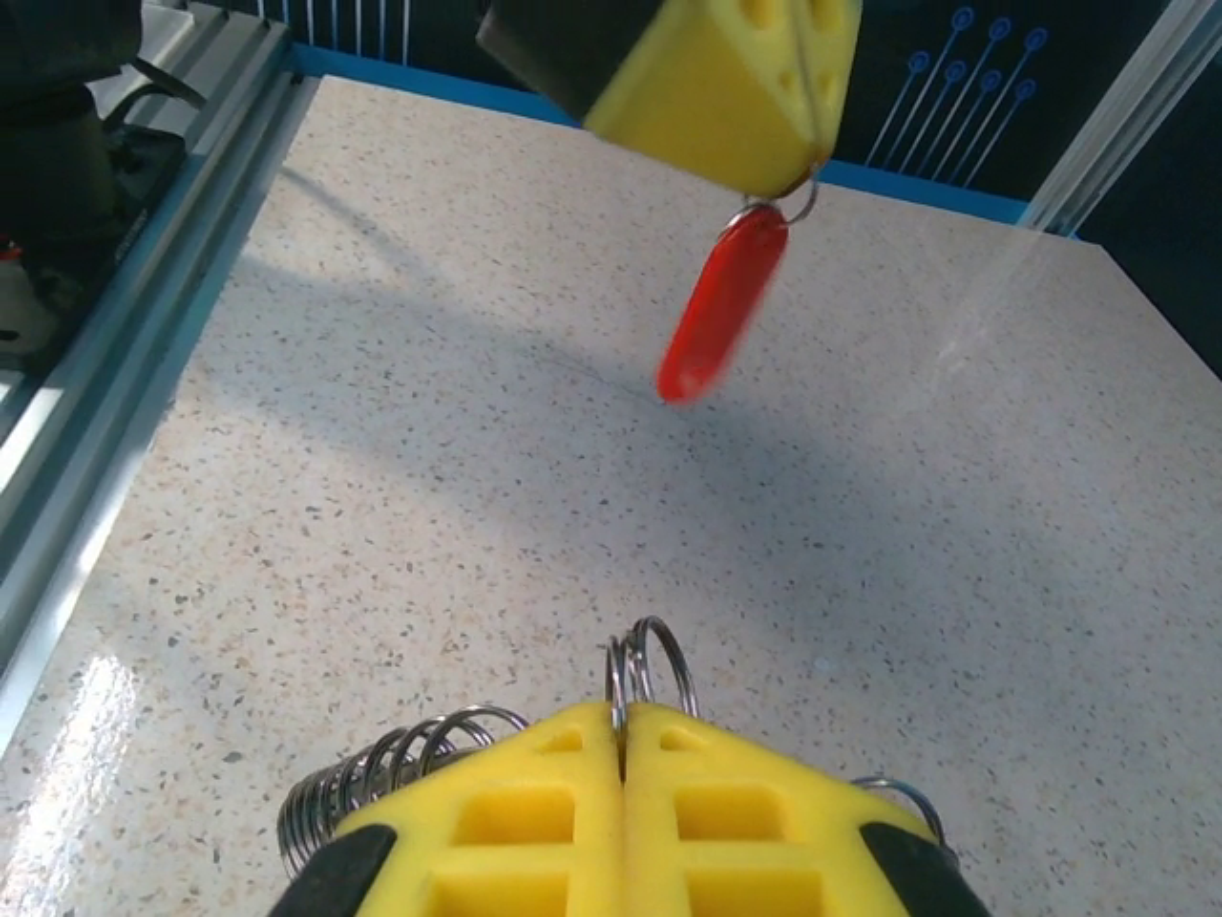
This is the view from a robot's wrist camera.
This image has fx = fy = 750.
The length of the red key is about 2 inches.
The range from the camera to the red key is 6 inches.
